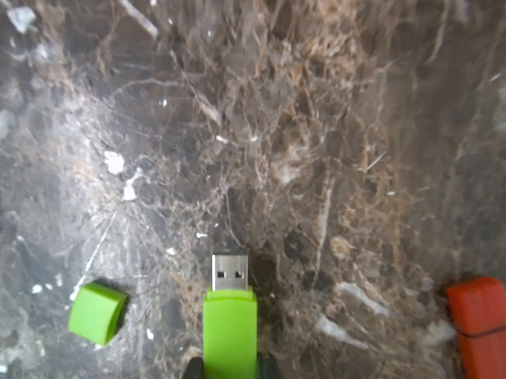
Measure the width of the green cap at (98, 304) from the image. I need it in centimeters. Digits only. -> 1.8
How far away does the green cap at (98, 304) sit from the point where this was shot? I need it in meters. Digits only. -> 0.101
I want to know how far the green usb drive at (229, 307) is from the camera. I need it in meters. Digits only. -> 0.086
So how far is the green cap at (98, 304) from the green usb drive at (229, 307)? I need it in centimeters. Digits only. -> 5.4
